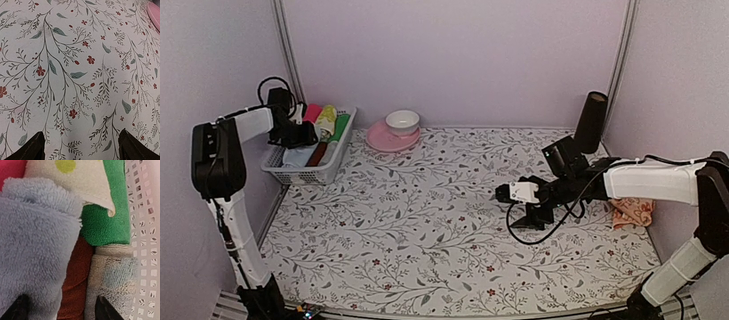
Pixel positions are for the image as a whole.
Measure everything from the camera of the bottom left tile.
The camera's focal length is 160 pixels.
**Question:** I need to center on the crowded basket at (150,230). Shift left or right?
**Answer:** Right, as far as I can tell.

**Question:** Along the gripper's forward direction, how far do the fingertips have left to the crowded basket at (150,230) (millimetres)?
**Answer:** 62 mm along the approach axis.

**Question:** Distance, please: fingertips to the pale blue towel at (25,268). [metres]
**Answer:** 0.036 m from the fingertips.

